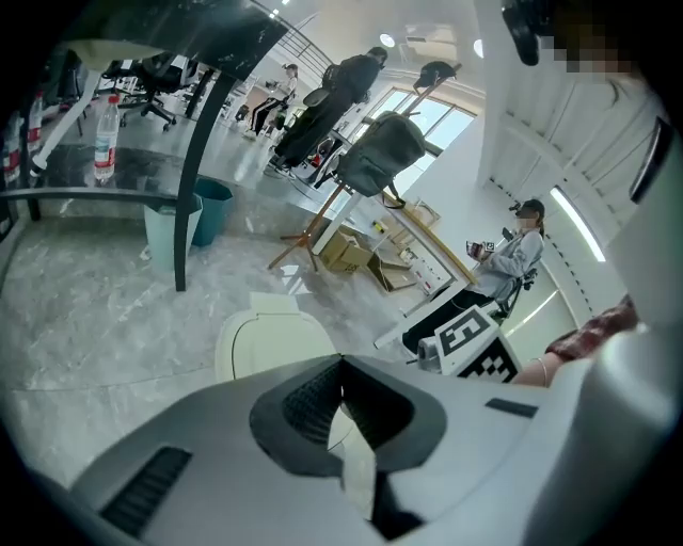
<question>Could you work out the distance between the surface at (380, 218) and the teal bin @ (207, 205)?</question>
<answer>Roughly 3.80 m.</answer>
<question>Could you work out the distance between the surface at (253, 163) and the surface at (434, 286)?</question>
<answer>Roughly 3.76 m.</answer>
<question>Could you work out the distance between the surface at (396, 236) and the surface at (406, 309)?</question>
<answer>Roughly 2.18 m.</answer>
<question>Could you work out the distance between the surface at (432, 360) and the surface at (329, 254)?</question>
<answer>Roughly 1.31 m.</answer>
<question>Tell me: the surface at (329, 254) or the teal bin @ (207, 205), which is nearer the camera?</question>
<answer>The teal bin @ (207, 205).</answer>
<question>How far does the camera sit from the surface at (396, 236)?</question>
<answer>Roughly 3.62 m.</answer>
<question>Along the camera's viewing axis, how much farther is the surface at (406, 309) than the surface at (432, 360)?</question>
<answer>Roughly 1.83 m.</answer>
<question>What's the distance to the surface at (253, 163) from the camera position?</question>
<answer>Roughly 1.20 m.</answer>
